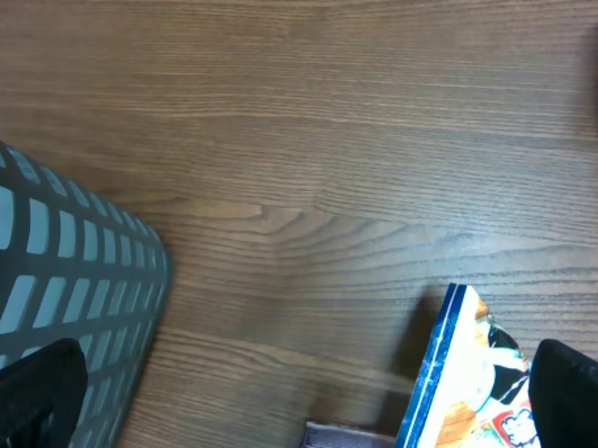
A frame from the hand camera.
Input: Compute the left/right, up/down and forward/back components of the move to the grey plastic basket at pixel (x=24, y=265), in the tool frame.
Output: Left: 12.0 cm / down: 2.9 cm / forward: 8.5 cm.
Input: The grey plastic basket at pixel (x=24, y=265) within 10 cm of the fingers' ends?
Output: No.
